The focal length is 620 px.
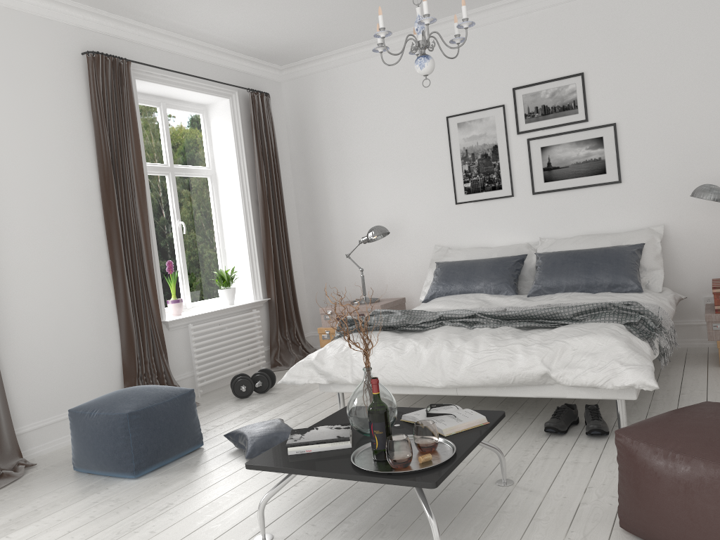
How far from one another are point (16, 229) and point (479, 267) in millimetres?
3399

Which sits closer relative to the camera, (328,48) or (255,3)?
(255,3)

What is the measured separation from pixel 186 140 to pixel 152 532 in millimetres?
4015

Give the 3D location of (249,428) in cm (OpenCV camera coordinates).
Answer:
(-64, 92, 362)

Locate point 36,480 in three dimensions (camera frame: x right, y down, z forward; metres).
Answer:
(-1.82, 1.18, 3.50)

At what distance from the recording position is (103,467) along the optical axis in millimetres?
3374

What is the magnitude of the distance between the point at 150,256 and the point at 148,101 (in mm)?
1545

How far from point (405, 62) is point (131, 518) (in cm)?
460

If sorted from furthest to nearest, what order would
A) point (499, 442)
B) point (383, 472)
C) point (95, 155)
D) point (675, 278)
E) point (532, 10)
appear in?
point (532, 10)
point (675, 278)
point (95, 155)
point (499, 442)
point (383, 472)

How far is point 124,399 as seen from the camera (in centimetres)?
349

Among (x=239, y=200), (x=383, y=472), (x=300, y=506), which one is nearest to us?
(x=383, y=472)

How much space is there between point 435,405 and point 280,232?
3.73m

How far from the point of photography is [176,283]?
18.4ft

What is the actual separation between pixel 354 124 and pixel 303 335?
2.20 metres

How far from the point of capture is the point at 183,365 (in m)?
5.12

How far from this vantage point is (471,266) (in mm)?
5206

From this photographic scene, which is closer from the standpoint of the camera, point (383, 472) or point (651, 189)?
point (383, 472)

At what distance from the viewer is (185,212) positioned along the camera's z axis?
18.9ft

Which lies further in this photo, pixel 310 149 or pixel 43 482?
pixel 310 149

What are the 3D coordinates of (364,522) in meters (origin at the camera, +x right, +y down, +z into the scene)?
(0.02, 1.02, 2.51)

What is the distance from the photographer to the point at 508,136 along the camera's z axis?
18.0ft

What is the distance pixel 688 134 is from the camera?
15.8ft

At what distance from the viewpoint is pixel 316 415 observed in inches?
165
